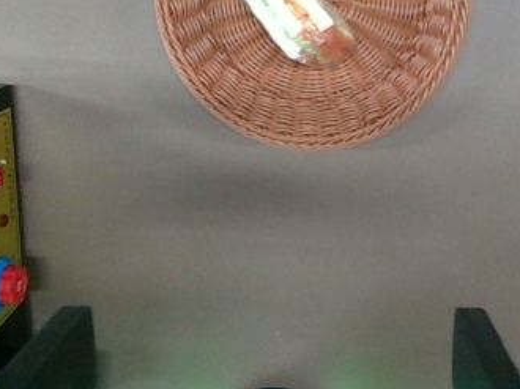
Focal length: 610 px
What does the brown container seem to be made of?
Woven wicker
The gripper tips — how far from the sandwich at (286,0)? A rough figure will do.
~389 millimetres
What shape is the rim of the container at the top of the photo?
Round
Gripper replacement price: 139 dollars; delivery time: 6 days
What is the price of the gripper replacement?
139 dollars
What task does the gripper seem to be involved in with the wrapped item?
Picking or placing it
